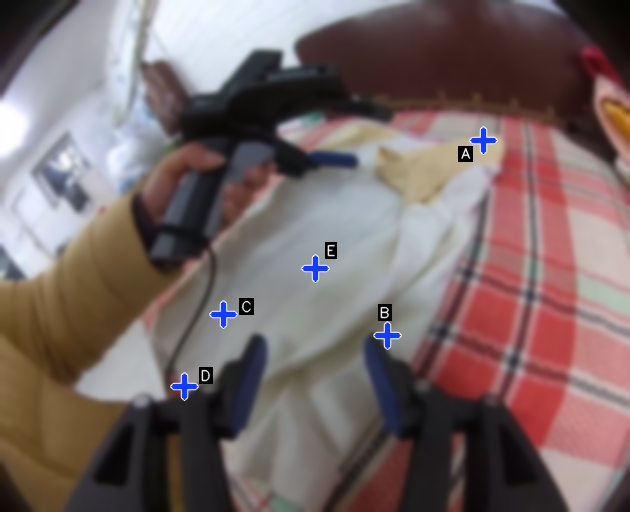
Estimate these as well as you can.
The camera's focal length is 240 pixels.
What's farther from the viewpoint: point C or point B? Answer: point C
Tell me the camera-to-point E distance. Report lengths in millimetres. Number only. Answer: 198
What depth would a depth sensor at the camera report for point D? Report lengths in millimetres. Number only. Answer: 178
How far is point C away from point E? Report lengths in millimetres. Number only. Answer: 96
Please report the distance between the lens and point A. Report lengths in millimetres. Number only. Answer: 202
